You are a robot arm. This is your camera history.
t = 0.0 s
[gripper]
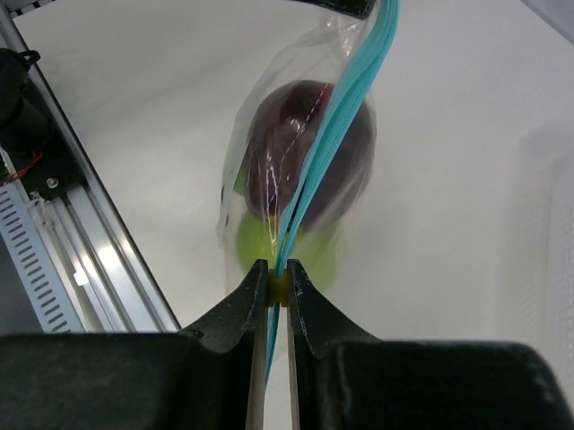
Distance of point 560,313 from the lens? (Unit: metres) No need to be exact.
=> 0.41 m
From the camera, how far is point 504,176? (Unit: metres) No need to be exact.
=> 0.47 m
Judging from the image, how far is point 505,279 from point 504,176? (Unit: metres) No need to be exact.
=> 0.14 m
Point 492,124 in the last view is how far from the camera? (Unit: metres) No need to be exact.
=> 0.49 m
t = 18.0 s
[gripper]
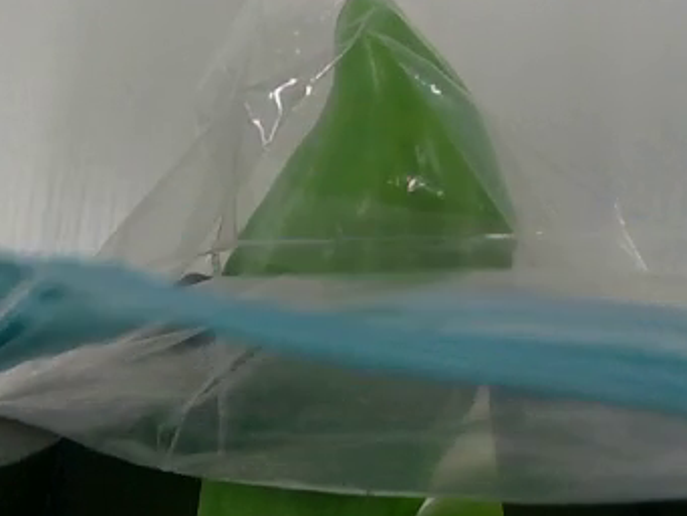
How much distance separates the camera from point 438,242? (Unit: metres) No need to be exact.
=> 0.13 m
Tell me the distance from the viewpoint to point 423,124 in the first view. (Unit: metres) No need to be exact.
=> 0.49 m
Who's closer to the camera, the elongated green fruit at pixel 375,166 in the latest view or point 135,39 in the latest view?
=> the elongated green fruit at pixel 375,166 in the latest view
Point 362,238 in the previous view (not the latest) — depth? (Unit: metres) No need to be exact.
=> 0.44 m
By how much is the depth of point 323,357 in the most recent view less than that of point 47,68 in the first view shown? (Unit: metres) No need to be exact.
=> 0.39 m
